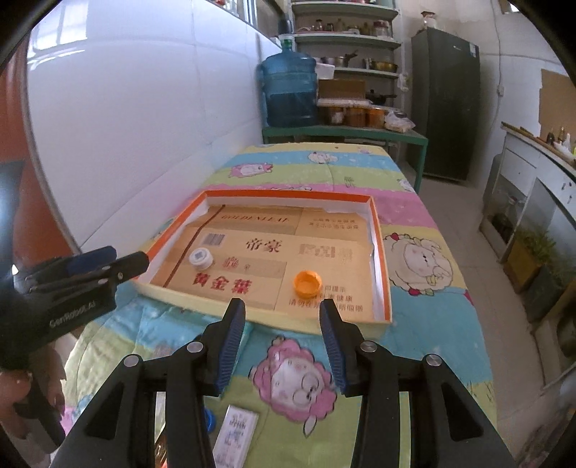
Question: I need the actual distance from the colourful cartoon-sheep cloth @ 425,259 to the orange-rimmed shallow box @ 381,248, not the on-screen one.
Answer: ~8.6 cm

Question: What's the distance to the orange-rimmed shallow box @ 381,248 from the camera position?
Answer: ~23.9 cm

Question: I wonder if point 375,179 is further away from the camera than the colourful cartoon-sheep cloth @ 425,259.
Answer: yep

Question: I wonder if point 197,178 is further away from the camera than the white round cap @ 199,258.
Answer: yep

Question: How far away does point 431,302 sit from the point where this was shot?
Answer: ~20.8 cm

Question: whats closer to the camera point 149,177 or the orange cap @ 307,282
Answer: the orange cap @ 307,282

